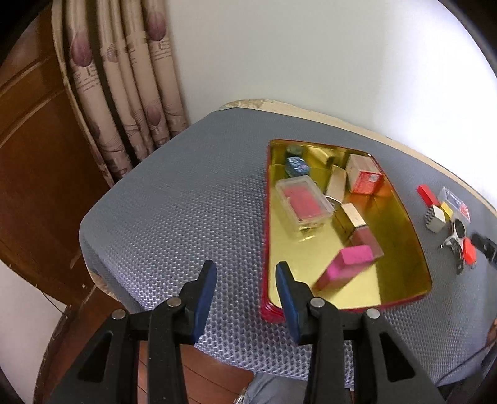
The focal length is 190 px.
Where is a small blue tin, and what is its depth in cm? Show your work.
Location: (297, 166)
Edges: (285, 167), (308, 165)
Apparent size = √((308 − 285)² + (167 − 165)²) = 23 px
Actual size ≈ 3.5 cm
Distance from the camera = focal length × actual size / apparent size = 190 × 3.5 / 23 = 28.9 cm
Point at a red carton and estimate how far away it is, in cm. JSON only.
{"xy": [367, 179], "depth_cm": 23.3}
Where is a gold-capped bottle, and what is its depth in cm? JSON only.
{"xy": [357, 222], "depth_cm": 19.9}
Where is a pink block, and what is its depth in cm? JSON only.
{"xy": [348, 264], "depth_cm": 13.1}
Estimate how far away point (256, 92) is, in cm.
53.1
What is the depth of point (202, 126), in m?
0.433
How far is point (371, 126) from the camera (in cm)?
43.1
